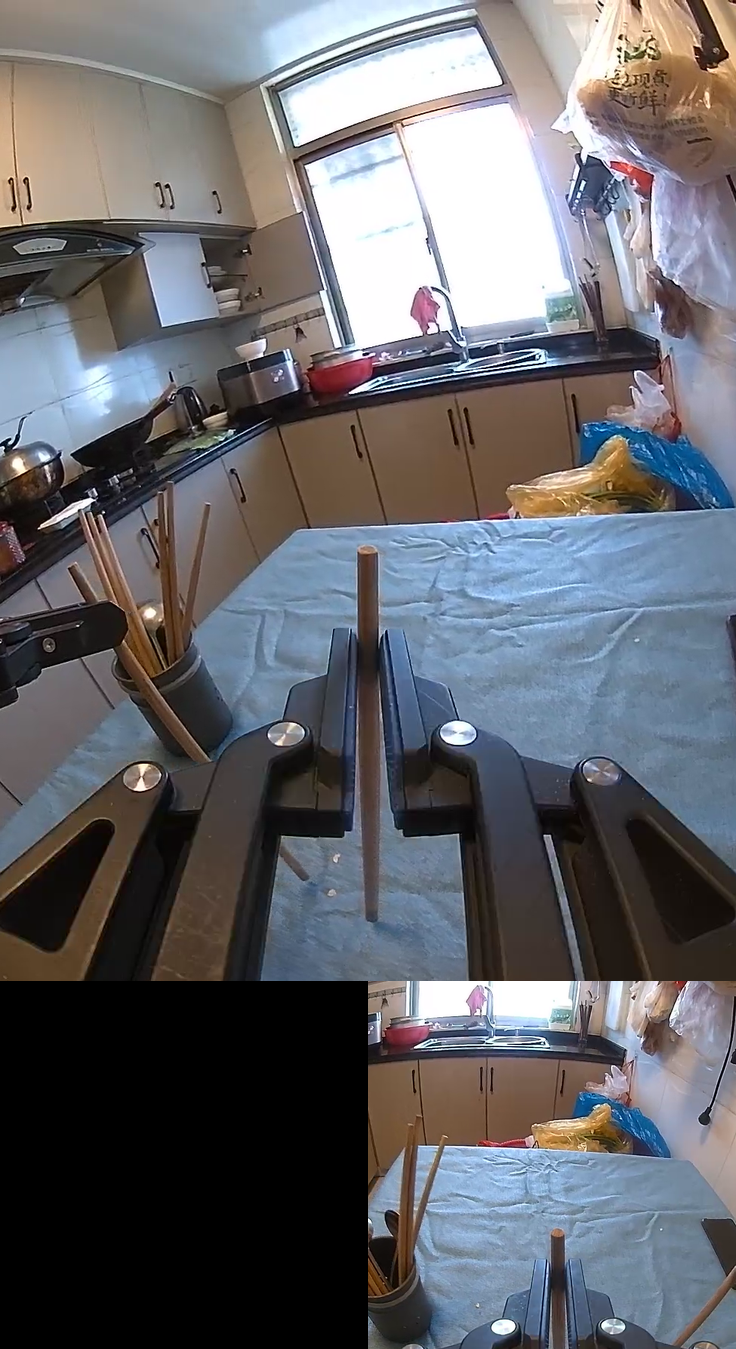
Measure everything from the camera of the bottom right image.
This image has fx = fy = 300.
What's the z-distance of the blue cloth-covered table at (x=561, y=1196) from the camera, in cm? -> ~53.7 centimeters
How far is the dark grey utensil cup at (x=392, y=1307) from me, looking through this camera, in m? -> ~0.230 meters
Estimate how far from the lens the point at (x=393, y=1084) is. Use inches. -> ~56.2 inches
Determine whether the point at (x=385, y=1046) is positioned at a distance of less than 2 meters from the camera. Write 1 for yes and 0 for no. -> 1
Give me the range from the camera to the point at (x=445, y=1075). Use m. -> ~1.447 meters
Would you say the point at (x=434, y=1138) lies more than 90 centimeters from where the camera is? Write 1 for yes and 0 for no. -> 1
